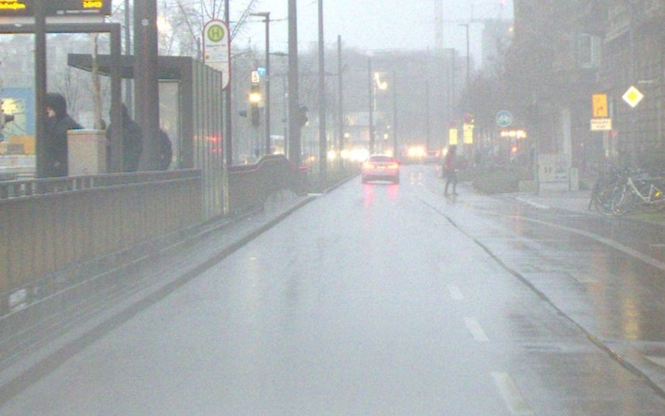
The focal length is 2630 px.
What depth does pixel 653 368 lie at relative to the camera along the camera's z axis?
70877mm

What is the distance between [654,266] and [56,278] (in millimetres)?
50329

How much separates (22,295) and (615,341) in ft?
178

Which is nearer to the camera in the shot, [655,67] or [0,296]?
[0,296]

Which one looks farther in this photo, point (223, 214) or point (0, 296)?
point (223, 214)

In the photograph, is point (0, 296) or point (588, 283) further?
point (588, 283)

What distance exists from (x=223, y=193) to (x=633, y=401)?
106ft

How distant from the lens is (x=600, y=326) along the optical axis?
2862 inches

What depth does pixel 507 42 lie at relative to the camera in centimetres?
7281

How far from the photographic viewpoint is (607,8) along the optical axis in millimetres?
70877

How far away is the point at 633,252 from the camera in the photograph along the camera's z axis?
72.8 m

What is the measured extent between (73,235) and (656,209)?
49.5m

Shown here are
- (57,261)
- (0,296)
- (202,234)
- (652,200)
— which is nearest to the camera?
(0,296)

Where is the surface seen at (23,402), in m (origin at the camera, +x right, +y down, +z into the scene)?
(-1.79, 1.12, 15.28)

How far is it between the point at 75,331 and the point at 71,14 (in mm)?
10565

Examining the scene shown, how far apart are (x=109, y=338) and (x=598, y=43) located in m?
51.8

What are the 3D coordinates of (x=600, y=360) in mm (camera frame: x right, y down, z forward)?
(7402, 4165, 72345)

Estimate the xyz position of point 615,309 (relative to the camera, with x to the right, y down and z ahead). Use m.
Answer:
(7.84, 2.81, 72.79)

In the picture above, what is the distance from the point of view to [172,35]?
36.7m

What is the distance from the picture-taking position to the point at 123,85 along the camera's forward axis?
33.6 metres

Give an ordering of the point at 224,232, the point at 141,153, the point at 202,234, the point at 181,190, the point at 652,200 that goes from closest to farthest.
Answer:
1. the point at 141,153
2. the point at 181,190
3. the point at 202,234
4. the point at 224,232
5. the point at 652,200

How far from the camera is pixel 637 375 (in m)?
71.0

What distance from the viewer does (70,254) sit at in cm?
2274
